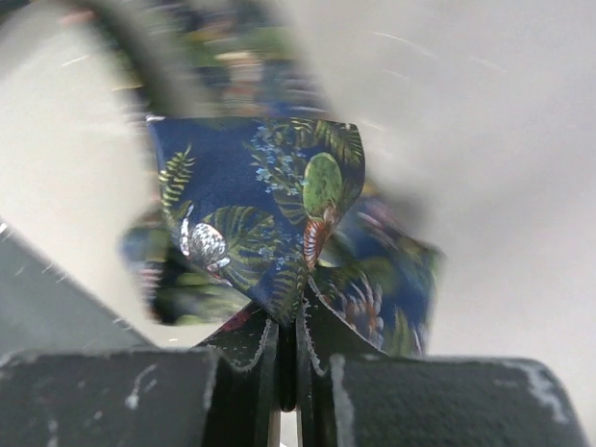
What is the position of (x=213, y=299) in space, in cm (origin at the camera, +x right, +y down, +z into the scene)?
(-5.8, 5.3, 26.1)

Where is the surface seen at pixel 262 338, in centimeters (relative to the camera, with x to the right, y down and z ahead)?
(-0.8, 2.5, 8.2)

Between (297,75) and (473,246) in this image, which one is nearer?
(297,75)

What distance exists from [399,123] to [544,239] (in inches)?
5.03

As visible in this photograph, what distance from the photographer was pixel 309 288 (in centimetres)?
11.8

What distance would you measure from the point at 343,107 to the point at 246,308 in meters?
0.153

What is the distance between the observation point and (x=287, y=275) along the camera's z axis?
0.096m

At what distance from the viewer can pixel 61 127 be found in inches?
9.09

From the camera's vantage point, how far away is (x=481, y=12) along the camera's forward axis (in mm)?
196

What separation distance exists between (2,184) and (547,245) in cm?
36.5

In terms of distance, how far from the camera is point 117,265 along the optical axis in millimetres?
269

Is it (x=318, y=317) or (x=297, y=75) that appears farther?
(x=297, y=75)

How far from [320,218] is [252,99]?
0.139 meters

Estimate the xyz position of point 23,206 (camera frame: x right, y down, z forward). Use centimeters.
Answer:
(-18.6, -1.2, 25.3)

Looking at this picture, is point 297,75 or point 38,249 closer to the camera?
point 297,75

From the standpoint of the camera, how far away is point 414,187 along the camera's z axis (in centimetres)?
23.6

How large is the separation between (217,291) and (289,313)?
0.174 m

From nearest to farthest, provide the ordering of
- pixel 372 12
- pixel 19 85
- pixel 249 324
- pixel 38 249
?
1. pixel 249 324
2. pixel 372 12
3. pixel 19 85
4. pixel 38 249

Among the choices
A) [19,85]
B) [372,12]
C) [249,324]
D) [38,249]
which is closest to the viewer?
[249,324]

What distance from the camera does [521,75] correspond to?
0.682 feet

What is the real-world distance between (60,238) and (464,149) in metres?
0.275

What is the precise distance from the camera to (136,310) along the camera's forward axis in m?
0.284

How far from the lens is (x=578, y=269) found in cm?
25.4
